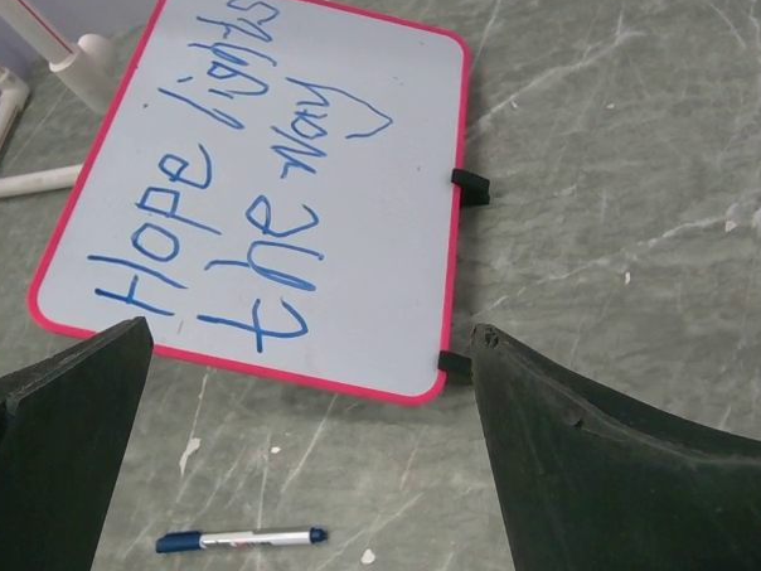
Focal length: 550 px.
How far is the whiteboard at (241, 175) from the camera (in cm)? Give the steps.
Actual size ≈ 27.8 cm
Opposite edges: (94, 144), (456, 221)
Apparent size = √((456 − 94)² + (221 − 144)²) = 370 px
Depth = focal length × actual size ÷ apparent size = 550 × 27.8 ÷ 370 = 41.3 cm
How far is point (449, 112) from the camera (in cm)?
46.7
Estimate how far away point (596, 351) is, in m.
0.370
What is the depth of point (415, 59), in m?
0.487
